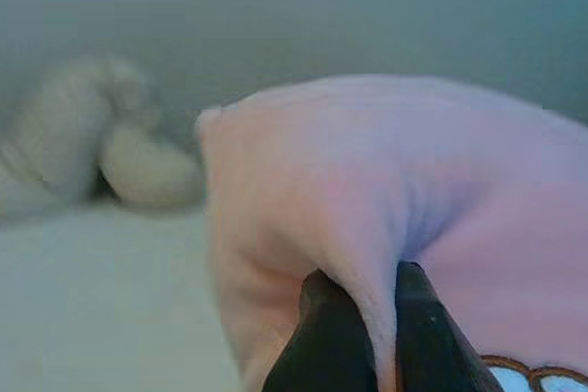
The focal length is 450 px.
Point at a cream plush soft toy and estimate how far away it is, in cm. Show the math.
Location: (90, 120)
Opposite edges: (77, 60), (86, 196)
Size in pixels = √((86 − 77)² + (196 − 60)²) = 136 px
Physical size ≈ 25.9 cm
Depth = focal length × physical size / size in pixels = 450 × 25.9 / 136 = 85.7 cm
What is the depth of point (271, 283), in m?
0.110
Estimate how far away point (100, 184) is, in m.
0.927
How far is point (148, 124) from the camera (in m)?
0.890
